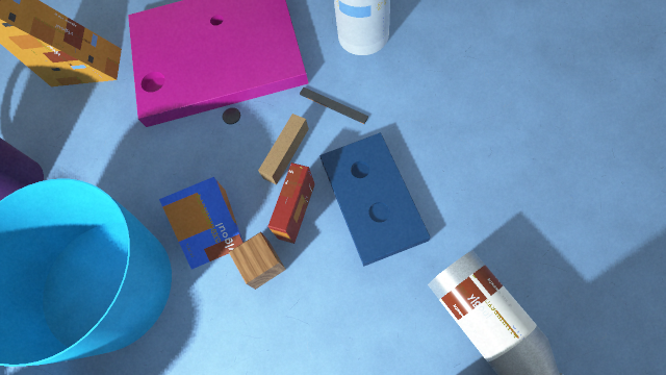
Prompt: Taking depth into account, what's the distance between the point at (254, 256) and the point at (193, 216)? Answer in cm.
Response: 7.7

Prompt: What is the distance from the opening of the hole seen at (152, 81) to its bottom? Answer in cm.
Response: 1.1

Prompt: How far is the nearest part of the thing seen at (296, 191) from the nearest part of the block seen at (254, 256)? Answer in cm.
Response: 0.8

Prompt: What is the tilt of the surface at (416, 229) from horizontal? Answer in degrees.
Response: 0

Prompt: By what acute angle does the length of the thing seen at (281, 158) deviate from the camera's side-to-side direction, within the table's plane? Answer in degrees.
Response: 63

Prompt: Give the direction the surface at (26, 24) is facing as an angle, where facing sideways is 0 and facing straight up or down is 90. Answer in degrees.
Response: 27

